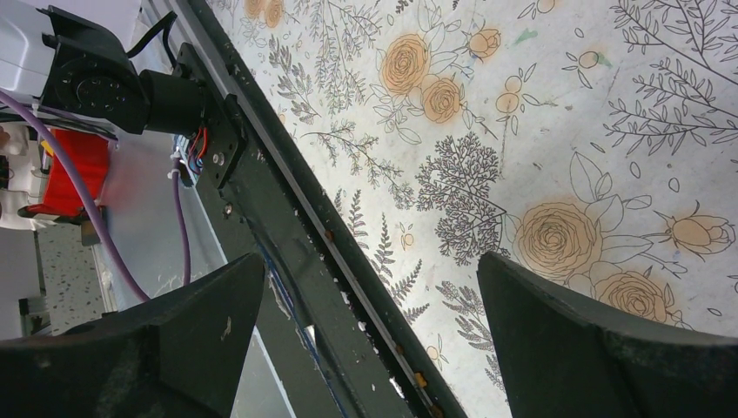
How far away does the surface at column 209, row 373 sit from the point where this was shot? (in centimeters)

Somewhere near 10.0 centimeters.

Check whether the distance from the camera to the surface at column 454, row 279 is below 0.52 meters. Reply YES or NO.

YES

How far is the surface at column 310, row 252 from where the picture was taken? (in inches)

It's about 12.4 inches away.

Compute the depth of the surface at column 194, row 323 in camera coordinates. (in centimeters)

9.2 centimeters or so.

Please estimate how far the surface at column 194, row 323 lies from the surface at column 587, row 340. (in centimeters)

About 8.8 centimeters, straight-line.

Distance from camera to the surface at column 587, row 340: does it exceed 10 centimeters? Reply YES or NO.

NO

